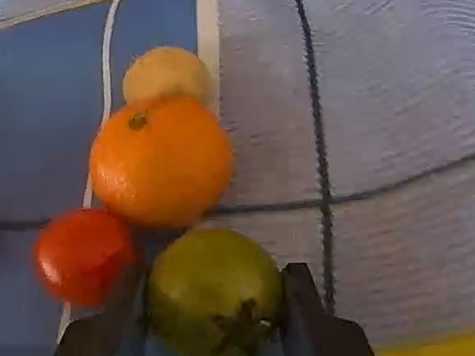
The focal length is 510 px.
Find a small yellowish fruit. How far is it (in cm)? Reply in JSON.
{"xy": [165, 77], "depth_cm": 15.9}
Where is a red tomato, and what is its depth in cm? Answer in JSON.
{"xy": [85, 255], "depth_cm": 13.1}
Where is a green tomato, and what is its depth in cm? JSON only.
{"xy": [214, 295], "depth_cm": 10.4}
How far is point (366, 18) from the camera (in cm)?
16.9
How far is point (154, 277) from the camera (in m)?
0.11
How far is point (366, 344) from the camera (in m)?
0.09
